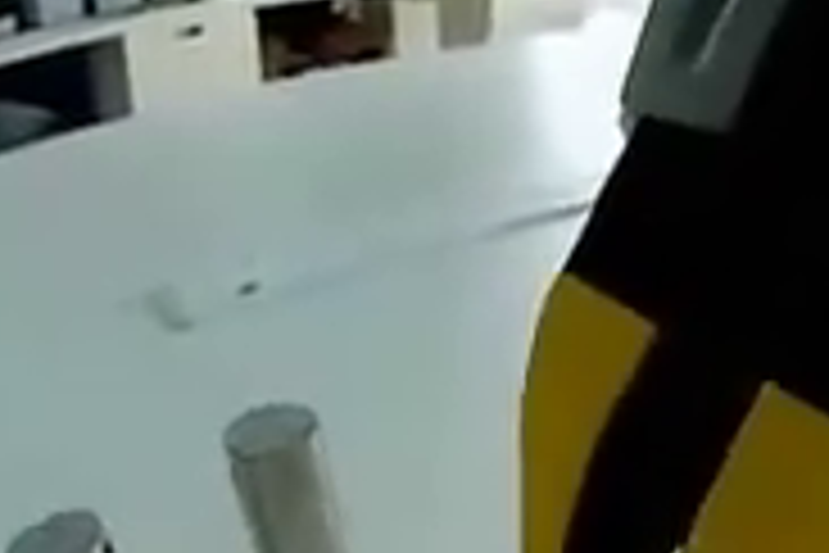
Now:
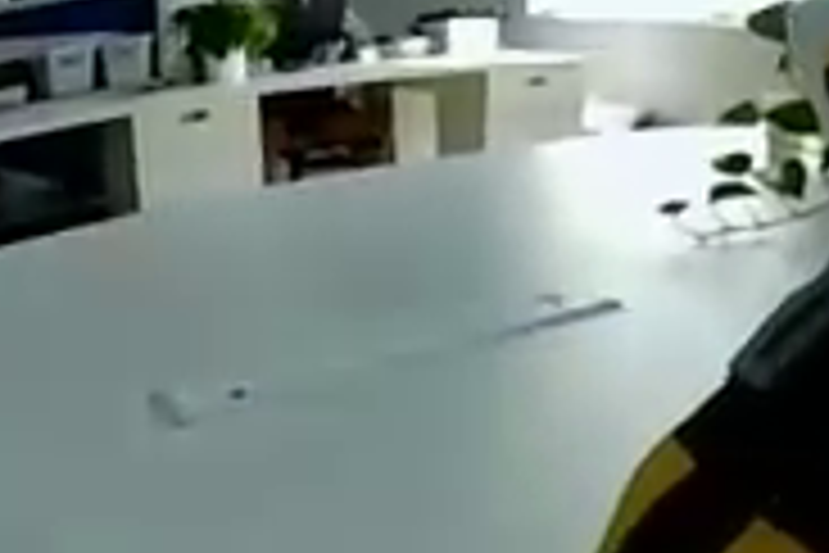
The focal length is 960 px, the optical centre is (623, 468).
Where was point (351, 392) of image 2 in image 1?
[380, 286]
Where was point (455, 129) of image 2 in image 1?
[458, 32]
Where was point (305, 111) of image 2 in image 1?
[304, 27]
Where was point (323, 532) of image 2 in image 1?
[360, 454]
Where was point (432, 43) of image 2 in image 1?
out of view
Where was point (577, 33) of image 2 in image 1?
out of view
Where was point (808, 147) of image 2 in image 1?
out of view
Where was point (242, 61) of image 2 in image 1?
out of view
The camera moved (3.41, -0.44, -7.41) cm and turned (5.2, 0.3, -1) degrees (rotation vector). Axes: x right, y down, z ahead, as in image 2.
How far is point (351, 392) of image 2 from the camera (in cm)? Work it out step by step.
Match in image 1: (380, 286)
Lens distortion: too large to triangulate
Depth by eye: about 48.9 cm
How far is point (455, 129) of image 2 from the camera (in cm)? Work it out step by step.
Match in image 1: (458, 32)
Lens distortion: too large to triangulate
Depth by eye: about 331.0 cm
